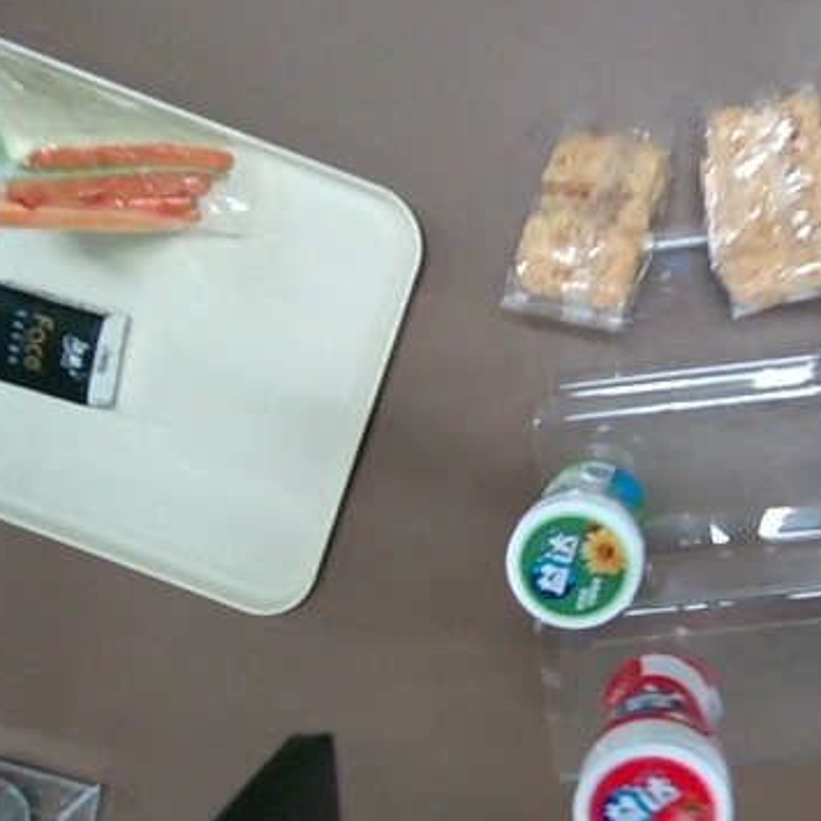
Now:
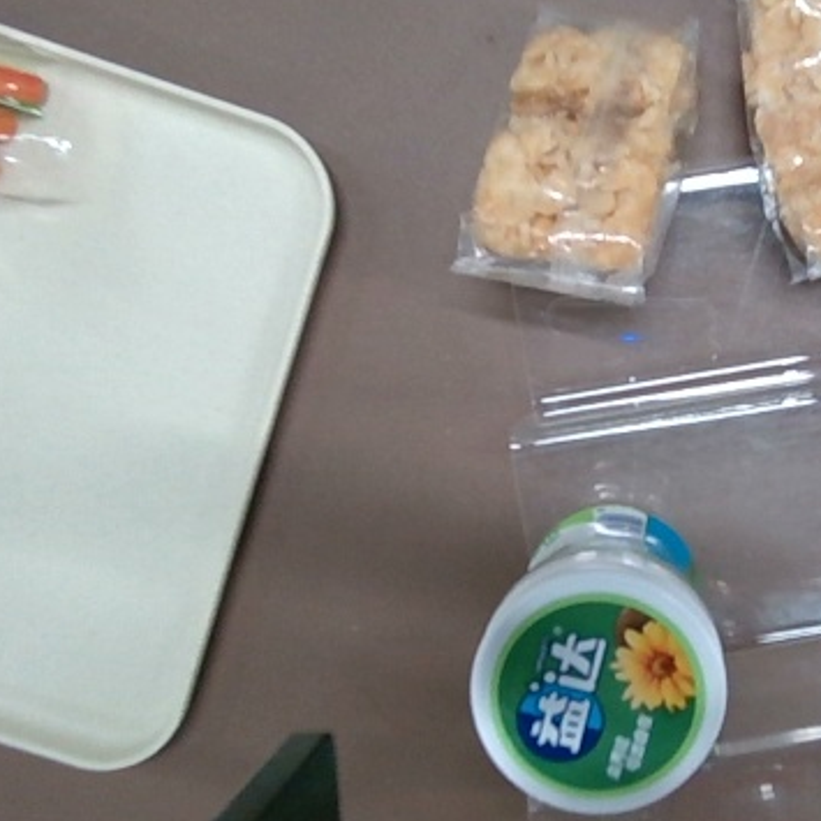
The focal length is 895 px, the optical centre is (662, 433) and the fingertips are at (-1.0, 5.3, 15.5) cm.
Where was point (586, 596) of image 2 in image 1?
[568, 513]
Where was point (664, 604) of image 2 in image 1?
[610, 519]
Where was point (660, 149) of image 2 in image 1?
[639, 226]
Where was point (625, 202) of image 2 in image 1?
[614, 264]
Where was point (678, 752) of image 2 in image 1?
[614, 597]
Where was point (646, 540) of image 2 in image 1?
[611, 483]
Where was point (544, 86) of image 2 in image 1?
[565, 180]
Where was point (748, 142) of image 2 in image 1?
[703, 216]
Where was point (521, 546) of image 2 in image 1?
[539, 483]
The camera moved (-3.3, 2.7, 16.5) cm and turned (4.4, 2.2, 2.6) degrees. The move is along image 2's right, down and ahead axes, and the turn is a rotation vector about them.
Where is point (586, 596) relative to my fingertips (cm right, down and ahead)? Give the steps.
Match in image 1: (568, 513)
Lens distortion: small
Without the rotation = (568, 513) rotated by (-4.4, -2.2, -2.6) degrees = (537, 588)
Parallax in x = 537 - 586 = -49 px
Pixels from centre = 537 - 662 = -125 px
Depth = (focal length · move right - pixels from centre · move ahead) / parallax = (895 · (-3.3) - (-125) · 16.5) / (-49) = (-2953.5 - (-2062.5)) / (-49) = -891 / (-49) = 18.2 cm
Right of the camera = (x - centre x) · depth / focal length = (586 - 662) · 18.2 / 895 = -1.5 cm
Down from the camera = (y - centre y) · depth / focal length = (596 - 433) · 18.2 / 895 = 3.3 cm
From the fingertips = (right, down, depth) - fingertips = (-1.5, 3.3, 18.2) - (-1.0, 5.3, 15.5) = (-0.5, -2.0, 2.7) cm
If I closed now, would that point be between the fingertips? no
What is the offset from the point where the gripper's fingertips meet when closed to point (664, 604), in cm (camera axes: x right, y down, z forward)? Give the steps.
Match in image 1: (610, 519)
Lens distortion: small
Without the rotation = (610, 519) rotated by (-4.4, -2.2, -2.6) degrees = (580, 592)
Parallax in x = 580 - 664 = -84 px
Pixels from centre = 580 - 662 = -82 px
Depth = (focal length · move right - pixels from centre · move ahead) / parallax = (895 · (-3.3) - (-82) · 16.5) / (-84) = (-2953.5 - (-1353)) / (-84) = -1600.5 / (-84) = 19.1 cm
Right of the camera = (x - centre x) · depth / focal length = (664 - 662) · 19.1 / 895 = 0.0 cm
Down from the camera = (y - centre y) · depth / focal length = (604 - 433) · 19.1 / 895 = 3.6 cm
From the fingertips = (right, down, depth) - fingertips = (0.0, 3.6, 19.1) - (-1.0, 5.3, 15.5) = (1.0, -1.7, 3.6) cm
If I closed now, would that point be between the fingertips? no
